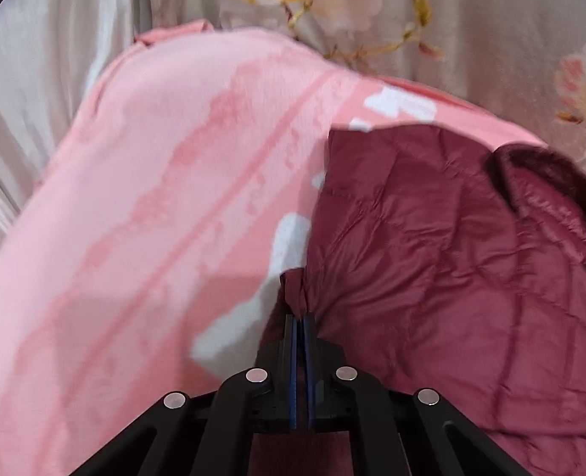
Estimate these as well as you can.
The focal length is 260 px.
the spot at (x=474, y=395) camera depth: 4 inches
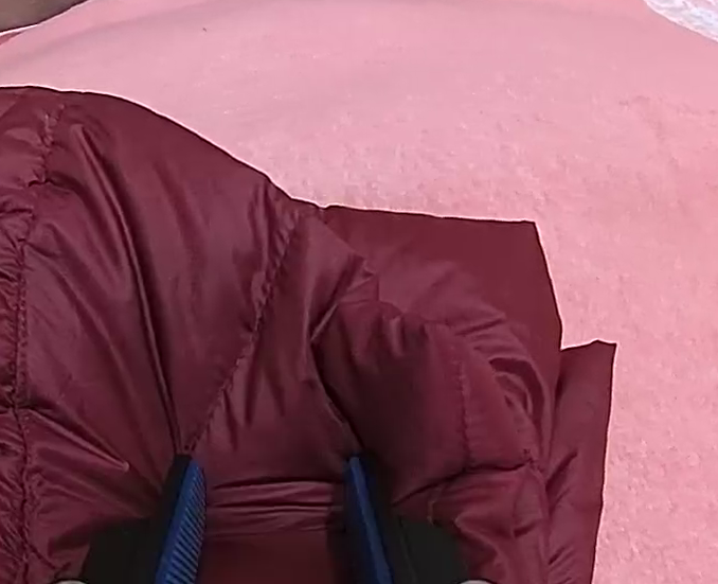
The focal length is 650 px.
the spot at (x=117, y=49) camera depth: 11 inches
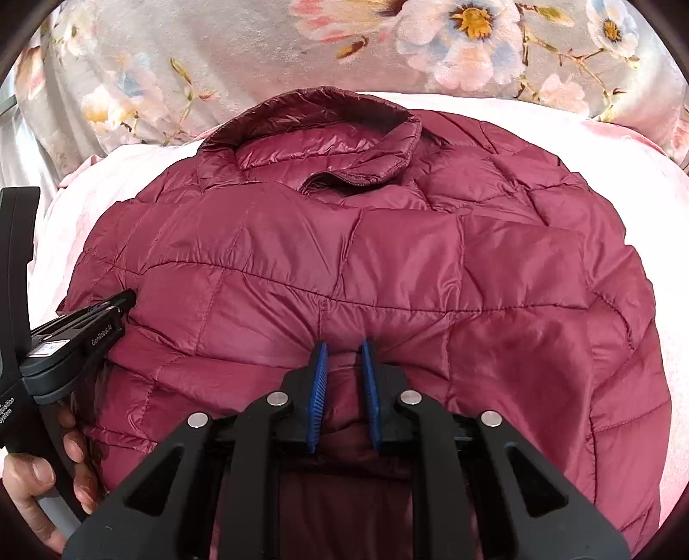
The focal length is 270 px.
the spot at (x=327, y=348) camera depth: 5 inches
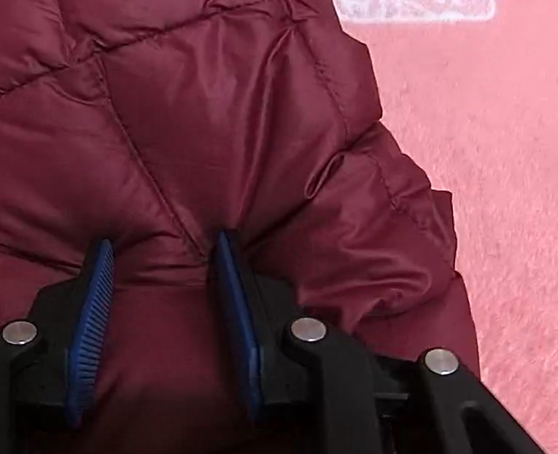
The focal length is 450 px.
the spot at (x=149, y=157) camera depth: 5 inches
